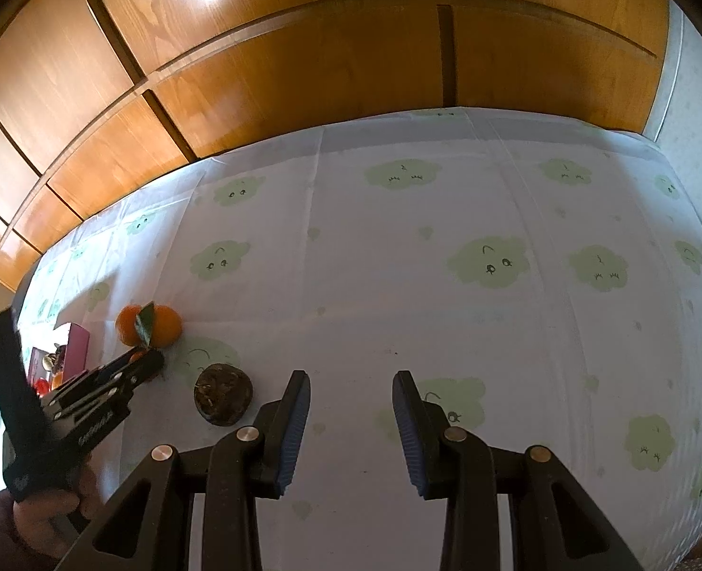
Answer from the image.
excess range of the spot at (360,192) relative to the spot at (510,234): 1.9in
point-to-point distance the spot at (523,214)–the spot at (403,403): 8.1in
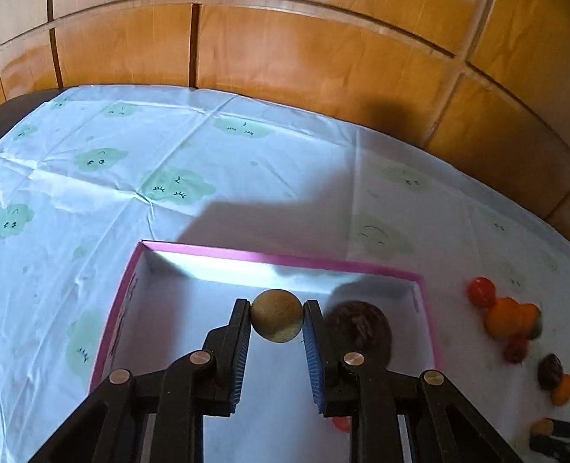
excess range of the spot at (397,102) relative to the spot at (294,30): 1.8in
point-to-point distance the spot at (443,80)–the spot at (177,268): 15.8in
